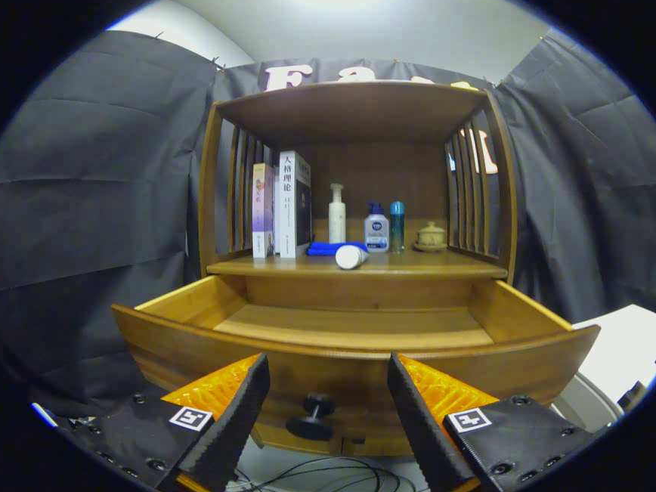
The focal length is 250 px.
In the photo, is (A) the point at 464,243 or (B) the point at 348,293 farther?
(A) the point at 464,243

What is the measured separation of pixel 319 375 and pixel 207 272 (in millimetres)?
375

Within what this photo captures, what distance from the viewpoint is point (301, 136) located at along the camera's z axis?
656 mm

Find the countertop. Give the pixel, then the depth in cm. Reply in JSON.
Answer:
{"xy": [450, 267], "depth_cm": 39.3}

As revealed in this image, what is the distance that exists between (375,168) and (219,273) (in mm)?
557

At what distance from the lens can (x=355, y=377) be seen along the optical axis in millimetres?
139

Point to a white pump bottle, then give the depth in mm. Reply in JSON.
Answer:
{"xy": [337, 213], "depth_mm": 638}

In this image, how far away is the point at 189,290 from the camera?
1.164 feet

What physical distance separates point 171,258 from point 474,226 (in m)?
1.030

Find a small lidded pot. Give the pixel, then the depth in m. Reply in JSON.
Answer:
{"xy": [431, 236], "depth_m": 0.596}

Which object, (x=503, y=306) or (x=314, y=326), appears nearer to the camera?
(x=503, y=306)

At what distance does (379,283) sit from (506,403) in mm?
430

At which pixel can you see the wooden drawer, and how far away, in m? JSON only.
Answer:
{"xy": [352, 357], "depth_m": 0.139}

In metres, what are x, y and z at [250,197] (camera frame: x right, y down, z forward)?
(-0.195, -0.141, 0.593)

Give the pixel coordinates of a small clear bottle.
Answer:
(375, 227)

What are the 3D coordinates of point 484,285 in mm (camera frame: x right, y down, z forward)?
(286, 79, 385)

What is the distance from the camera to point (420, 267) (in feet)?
1.320

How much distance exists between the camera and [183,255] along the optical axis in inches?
34.95

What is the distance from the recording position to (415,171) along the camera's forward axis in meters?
0.697

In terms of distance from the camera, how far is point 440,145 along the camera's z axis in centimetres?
67.1

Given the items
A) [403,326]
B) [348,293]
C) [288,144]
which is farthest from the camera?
[288,144]

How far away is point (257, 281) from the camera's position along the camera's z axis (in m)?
0.533
